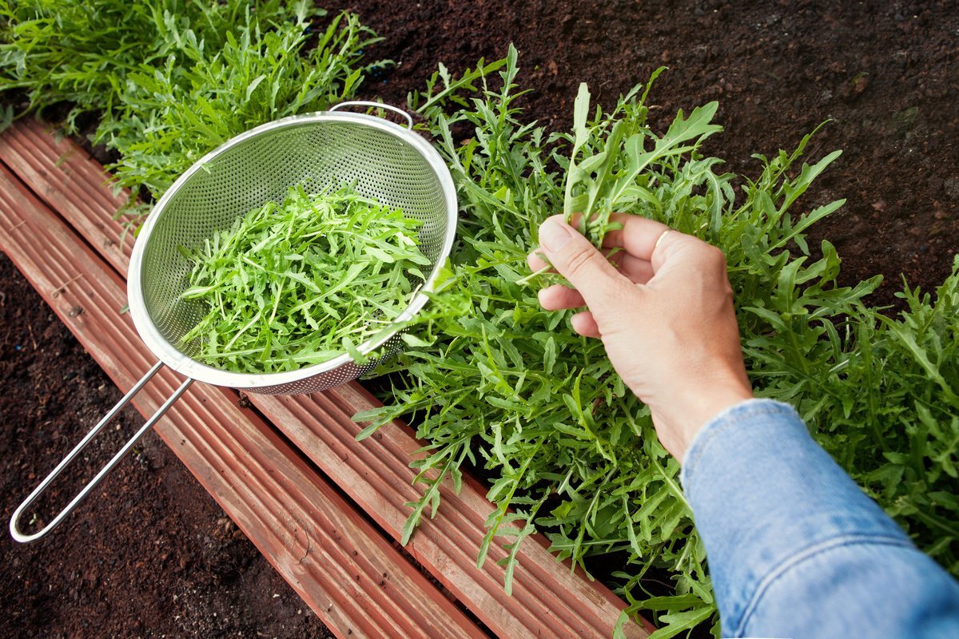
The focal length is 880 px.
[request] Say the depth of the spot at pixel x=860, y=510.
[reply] About 34.2 centimeters.
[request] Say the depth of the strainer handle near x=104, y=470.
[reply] About 52.5 centimeters.
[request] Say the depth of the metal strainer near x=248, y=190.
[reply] About 68.5 centimeters.
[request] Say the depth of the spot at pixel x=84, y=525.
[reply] About 76.6 centimeters.
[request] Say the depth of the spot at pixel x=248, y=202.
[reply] About 68.7 centimeters.
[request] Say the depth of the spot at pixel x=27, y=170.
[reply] About 82.9 centimeters.
